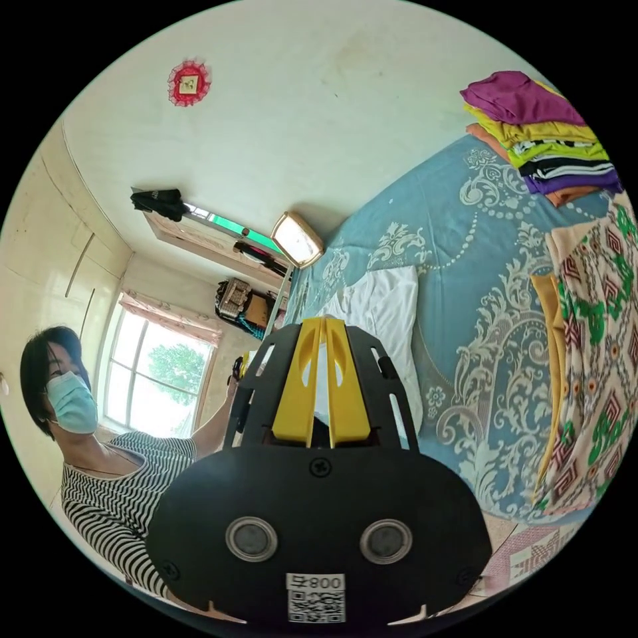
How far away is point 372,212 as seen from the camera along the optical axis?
96.5 centimetres

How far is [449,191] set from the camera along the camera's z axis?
499 millimetres

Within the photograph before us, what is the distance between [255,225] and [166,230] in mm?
1935

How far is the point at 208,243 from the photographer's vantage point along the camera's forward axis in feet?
7.368

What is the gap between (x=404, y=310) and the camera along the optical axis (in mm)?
565

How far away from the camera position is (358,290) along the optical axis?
0.853 m

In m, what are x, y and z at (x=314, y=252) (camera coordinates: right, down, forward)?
(-0.063, -0.603, 1.525)

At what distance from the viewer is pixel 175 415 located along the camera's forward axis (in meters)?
3.406

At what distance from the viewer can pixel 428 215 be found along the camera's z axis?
1.903 feet

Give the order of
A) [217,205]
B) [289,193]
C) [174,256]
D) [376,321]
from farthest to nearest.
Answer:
[174,256] > [217,205] > [289,193] > [376,321]

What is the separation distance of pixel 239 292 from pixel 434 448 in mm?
3459

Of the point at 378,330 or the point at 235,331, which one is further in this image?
the point at 235,331

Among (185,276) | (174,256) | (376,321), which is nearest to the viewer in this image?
(376,321)

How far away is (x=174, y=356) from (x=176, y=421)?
1.644m

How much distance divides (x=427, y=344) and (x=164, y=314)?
4.746 m

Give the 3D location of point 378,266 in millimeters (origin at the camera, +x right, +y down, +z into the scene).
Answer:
(252, -252, 784)

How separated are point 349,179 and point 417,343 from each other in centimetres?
106.2

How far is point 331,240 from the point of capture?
1387 millimetres

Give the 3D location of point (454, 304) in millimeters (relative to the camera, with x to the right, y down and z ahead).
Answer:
(354, -52, 420)

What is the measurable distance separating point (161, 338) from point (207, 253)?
2.572 metres

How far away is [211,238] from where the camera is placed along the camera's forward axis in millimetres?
1974

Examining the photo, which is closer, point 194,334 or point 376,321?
point 376,321

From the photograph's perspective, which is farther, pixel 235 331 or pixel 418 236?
pixel 235 331
